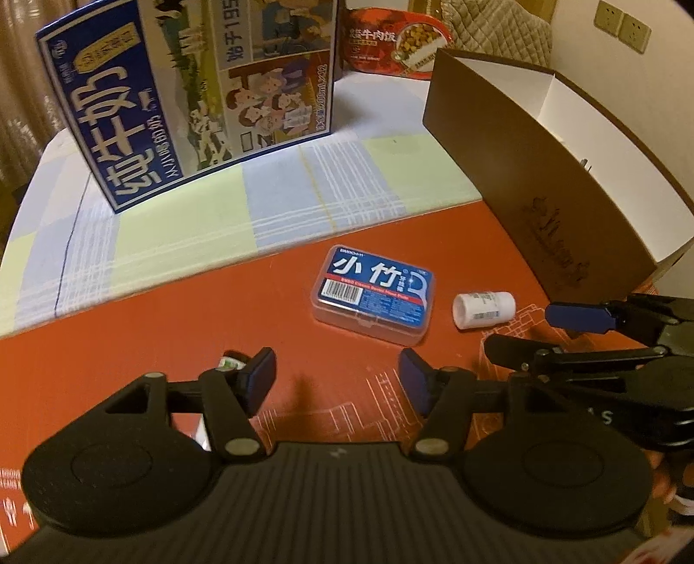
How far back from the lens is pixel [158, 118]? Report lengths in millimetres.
244 mm.

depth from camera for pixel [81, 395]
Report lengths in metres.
0.189 m.

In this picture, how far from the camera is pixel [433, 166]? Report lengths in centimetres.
35.2 cm.

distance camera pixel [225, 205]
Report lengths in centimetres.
30.3 cm.

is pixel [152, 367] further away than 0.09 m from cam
Yes.

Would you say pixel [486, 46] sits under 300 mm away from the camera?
No.

